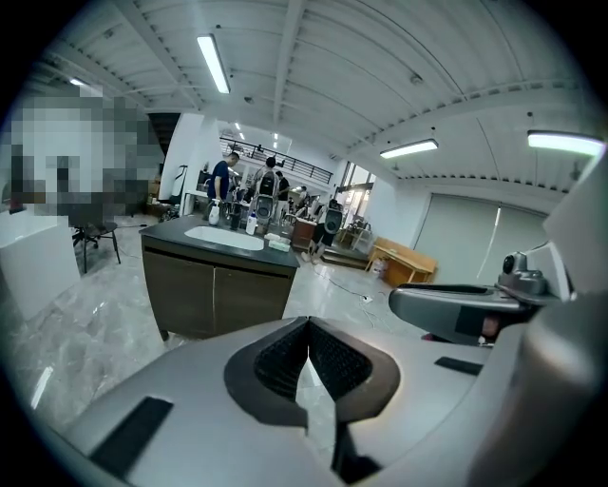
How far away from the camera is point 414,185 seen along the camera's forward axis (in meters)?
3.296

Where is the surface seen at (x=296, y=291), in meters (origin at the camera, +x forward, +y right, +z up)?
(1.846, -0.127, -0.589)

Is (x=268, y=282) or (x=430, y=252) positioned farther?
(x=430, y=252)

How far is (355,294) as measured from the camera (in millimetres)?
2233

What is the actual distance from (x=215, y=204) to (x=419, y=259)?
12.666 ft

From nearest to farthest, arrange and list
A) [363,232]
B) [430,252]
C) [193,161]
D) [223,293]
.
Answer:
[223,293] < [193,161] < [430,252] < [363,232]

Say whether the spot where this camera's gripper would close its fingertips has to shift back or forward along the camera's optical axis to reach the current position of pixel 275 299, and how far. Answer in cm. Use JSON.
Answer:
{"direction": "forward", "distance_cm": 61.5}

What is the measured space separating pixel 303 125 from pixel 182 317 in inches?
149.40

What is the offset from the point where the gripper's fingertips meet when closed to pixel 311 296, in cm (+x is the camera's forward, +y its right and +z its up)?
(172.0, 5.2, -59.5)

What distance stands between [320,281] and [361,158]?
10.675ft

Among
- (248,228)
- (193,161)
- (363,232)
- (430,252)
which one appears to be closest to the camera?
(248,228)

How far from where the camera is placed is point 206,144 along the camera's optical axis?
2.470 metres

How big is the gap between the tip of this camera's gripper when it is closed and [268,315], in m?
0.753

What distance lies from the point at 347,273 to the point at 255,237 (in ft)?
8.321

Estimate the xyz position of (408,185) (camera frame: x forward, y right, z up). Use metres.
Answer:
(3.501, 2.960, 1.784)

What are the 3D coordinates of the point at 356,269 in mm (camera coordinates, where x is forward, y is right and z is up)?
(3503, 1270, -575)

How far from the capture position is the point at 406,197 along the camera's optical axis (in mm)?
3535

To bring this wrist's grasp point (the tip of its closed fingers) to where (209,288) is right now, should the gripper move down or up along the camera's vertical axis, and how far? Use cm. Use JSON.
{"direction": "down", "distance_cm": 15.1}

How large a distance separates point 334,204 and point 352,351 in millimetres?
2880

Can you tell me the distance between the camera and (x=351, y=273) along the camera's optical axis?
3.138 m

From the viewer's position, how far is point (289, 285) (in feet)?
2.376

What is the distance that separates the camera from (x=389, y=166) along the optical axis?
3.292 meters

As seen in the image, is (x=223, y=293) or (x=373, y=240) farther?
(x=373, y=240)

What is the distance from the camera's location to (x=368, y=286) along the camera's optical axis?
2.678m

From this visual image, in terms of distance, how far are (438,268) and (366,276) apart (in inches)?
67.03

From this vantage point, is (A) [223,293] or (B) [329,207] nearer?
(A) [223,293]

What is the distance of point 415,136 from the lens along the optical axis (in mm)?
1693
